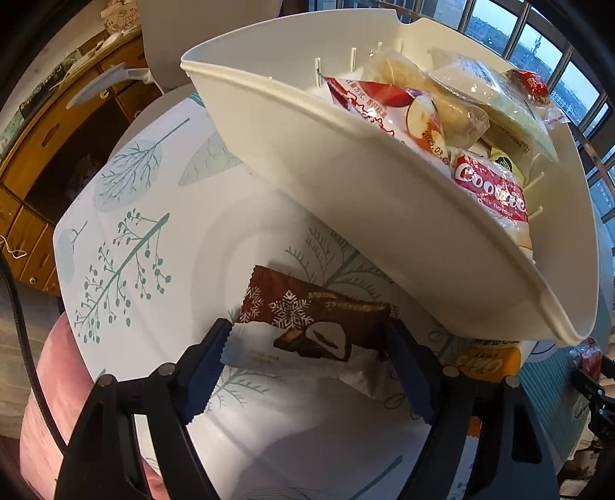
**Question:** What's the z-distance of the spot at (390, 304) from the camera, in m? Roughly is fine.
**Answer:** 0.13 m.

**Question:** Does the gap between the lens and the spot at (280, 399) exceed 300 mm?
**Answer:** No.

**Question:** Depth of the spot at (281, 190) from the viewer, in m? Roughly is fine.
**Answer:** 0.15 m.

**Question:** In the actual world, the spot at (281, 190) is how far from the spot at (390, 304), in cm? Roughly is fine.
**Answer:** 10 cm.

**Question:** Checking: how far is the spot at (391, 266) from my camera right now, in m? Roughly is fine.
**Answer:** 0.12 m.

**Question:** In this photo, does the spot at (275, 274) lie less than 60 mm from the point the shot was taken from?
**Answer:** No.

